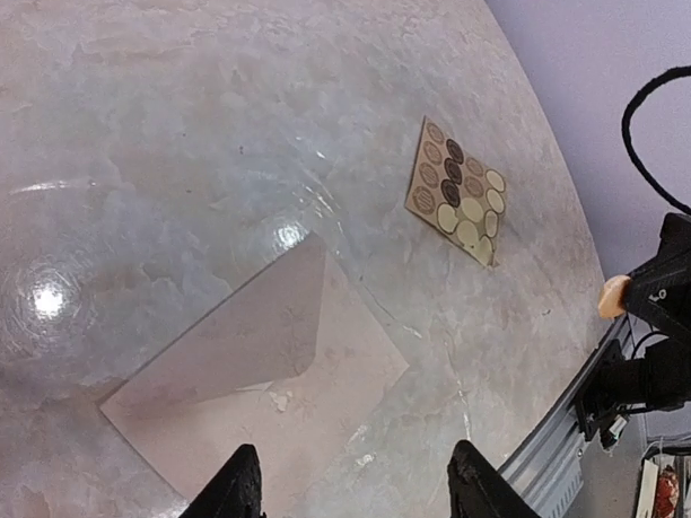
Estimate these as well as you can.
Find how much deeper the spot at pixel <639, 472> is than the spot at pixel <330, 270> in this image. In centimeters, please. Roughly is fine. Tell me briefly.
27 cm, approximately.

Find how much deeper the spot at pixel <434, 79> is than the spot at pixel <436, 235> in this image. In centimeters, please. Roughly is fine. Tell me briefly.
7 cm, approximately.

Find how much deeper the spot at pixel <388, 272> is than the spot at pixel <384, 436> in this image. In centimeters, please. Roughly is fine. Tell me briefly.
4 cm, approximately.

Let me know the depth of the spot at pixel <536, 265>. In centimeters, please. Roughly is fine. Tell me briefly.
Depth: 41 cm.

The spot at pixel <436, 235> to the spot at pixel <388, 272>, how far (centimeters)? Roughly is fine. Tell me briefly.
roughly 7 cm

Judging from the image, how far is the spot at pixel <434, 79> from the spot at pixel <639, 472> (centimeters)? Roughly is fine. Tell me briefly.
Close to 75 cm.

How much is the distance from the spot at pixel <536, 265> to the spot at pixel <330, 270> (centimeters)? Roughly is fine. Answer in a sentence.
It comes to 28 cm.

